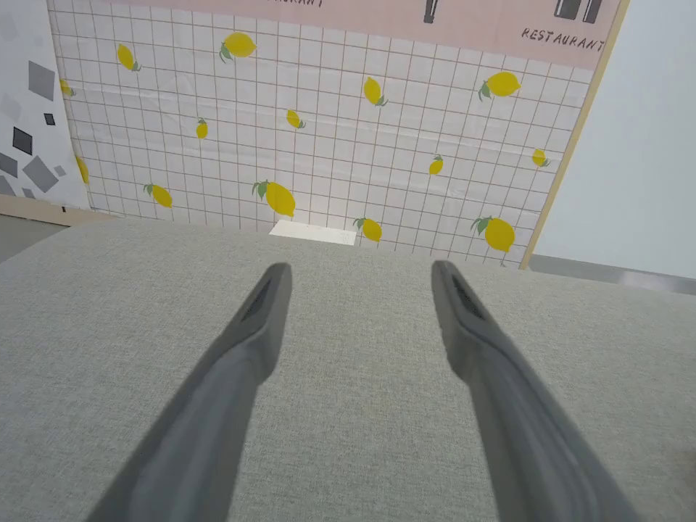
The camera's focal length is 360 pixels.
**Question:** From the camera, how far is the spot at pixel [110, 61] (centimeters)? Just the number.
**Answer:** 72.7

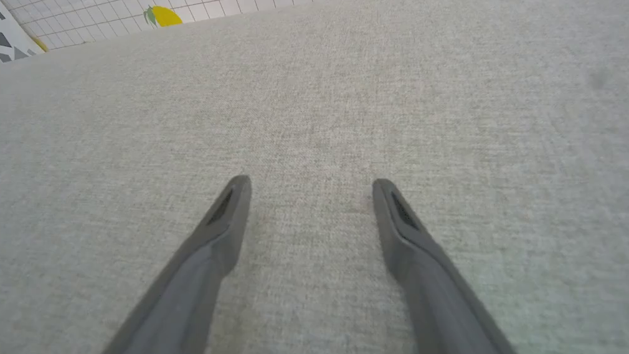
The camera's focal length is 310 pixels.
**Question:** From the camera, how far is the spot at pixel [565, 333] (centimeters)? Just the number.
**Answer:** 7.3

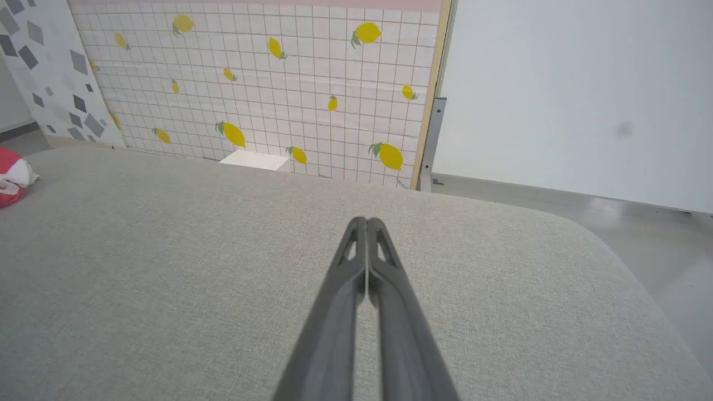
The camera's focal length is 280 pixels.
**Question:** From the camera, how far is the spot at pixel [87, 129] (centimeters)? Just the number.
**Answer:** 103.7

